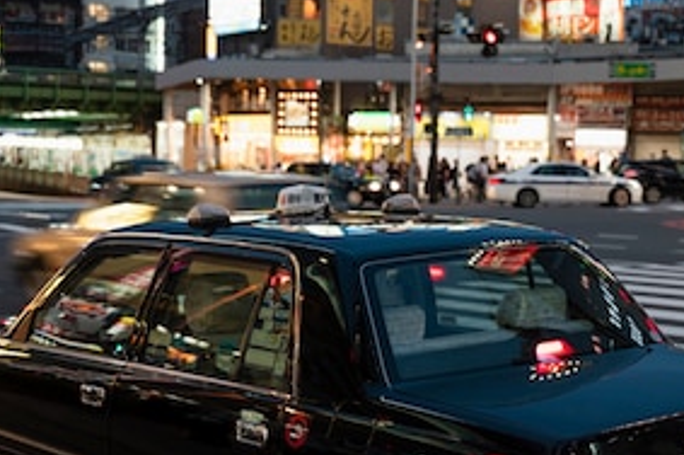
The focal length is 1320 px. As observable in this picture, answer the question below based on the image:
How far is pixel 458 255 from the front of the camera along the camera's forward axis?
5050 mm

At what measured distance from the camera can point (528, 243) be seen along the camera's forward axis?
5332 millimetres

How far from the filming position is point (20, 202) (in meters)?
45.1

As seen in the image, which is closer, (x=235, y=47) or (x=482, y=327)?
(x=482, y=327)

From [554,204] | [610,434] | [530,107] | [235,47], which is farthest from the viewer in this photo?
[235,47]

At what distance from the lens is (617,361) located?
192 inches

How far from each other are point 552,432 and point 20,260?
38.1 ft

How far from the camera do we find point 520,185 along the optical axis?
4248 centimetres

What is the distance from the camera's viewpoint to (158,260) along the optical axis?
18.1 ft

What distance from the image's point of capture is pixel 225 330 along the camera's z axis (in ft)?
16.7

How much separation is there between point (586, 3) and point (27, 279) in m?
63.3

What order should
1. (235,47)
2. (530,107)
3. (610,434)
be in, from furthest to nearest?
1. (235,47)
2. (530,107)
3. (610,434)

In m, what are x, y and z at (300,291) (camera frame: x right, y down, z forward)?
(-0.15, 0.23, 4.76)

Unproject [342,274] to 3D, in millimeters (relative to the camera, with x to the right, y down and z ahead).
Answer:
(1, 168, 4691)

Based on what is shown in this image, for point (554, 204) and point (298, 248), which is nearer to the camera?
point (298, 248)

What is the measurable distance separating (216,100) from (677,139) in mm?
25031

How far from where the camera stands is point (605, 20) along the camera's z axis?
240ft

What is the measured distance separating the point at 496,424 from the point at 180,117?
2861 inches

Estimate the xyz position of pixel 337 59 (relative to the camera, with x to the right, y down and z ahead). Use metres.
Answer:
(-0.24, -8.53, 66.86)

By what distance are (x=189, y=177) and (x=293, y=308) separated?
828 cm

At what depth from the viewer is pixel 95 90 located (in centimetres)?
7442

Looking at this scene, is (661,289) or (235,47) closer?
(661,289)

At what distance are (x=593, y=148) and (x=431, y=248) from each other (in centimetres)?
5911
